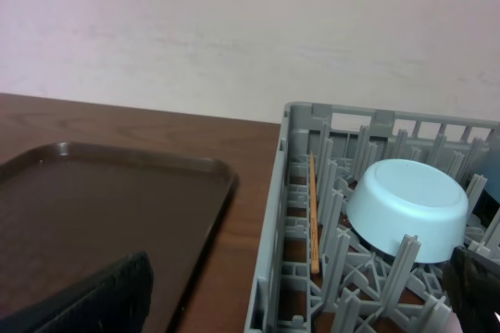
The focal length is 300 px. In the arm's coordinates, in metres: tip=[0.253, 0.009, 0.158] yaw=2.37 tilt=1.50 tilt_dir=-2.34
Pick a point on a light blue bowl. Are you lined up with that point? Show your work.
Light blue bowl: at (408, 200)
Where the gripper would land if it went straight down: below the image
Error right in the image ≈ 0.105 m
Error up in the image ≈ 0.149 m
Image right, in the arm's axes = (cos(yaw), sin(yaw)) = (cos(2.37), sin(2.37)) = (-0.717, 0.697)
Image up, in the arm's axes = (-sin(yaw), cos(yaw)) = (-0.697, -0.717)
Move = error right × image right + error up × image up = 0.105 × (-0.717, 0.697) + 0.149 × (-0.697, -0.717) = (-0.179, -0.034) m
New position = tip + move = (0.253, 0.009) + (-0.179, -0.034) = (0.074, -0.025) m
Distance to move = √((-0.179)² + (-0.034)²) = 0.182 m
Lined up (within 0.02 m)? 0.182 ≥ 0.02, so no
